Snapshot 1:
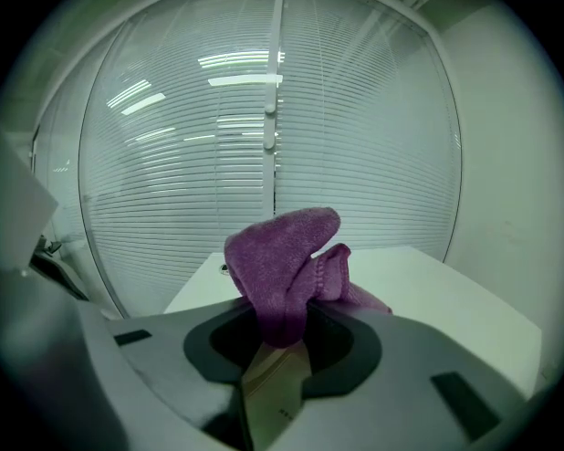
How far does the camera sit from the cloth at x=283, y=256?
About 91 mm from the camera.
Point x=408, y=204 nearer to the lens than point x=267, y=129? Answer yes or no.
no
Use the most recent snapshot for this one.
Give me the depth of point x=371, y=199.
Maybe 454 mm.
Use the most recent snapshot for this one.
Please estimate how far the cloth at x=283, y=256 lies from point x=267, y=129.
The distance is about 395 mm.
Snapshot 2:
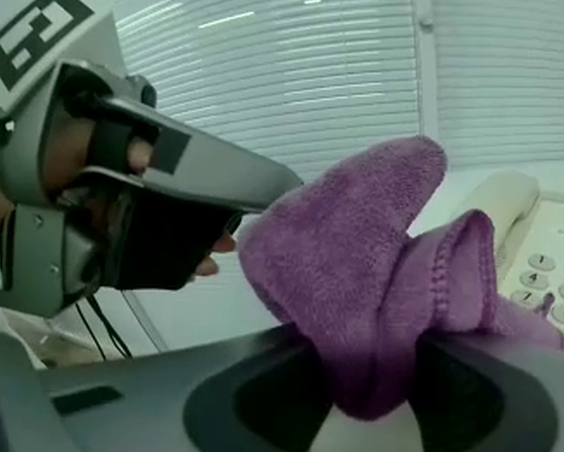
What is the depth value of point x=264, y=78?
The camera is 534 mm from point x=264, y=78.
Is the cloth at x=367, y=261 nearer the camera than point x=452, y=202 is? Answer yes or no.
yes
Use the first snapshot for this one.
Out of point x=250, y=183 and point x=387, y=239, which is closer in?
Point x=250, y=183, by the look of it.
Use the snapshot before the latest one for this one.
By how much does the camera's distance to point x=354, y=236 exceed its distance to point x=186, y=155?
Just about 119 mm.
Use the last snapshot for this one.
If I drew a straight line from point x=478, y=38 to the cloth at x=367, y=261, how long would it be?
The distance is about 610 mm.
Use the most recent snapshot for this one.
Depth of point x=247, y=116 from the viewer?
Estimated at 585 mm.
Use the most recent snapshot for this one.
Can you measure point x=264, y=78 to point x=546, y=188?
Roughly 639 mm in a straight line.
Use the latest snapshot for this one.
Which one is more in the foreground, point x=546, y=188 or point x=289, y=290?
I'd say point x=289, y=290.
